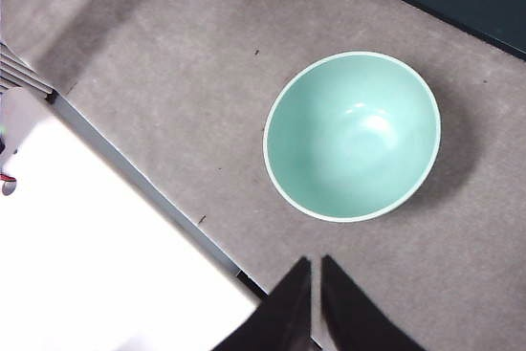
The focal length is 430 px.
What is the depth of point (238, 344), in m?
0.078
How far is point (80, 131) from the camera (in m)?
0.437
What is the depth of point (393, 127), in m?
0.328
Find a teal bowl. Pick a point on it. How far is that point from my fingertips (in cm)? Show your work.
Where the fingertips would meet: pixel (317, 270), depth ≈ 12.3 cm
Teal bowl: pixel (353, 137), depth ≈ 34.0 cm
Ahead = object depth − fingertip depth = 34.0 − 12.3 = 21.7 cm
Right of the fingertips ≈ 3.0 cm
Down from the fingertips ≈ -5.3 cm
Distance = √(ahead² + right² + down²) = √(21.7² + 3.0² + (-5.3)²) = 22.5 cm
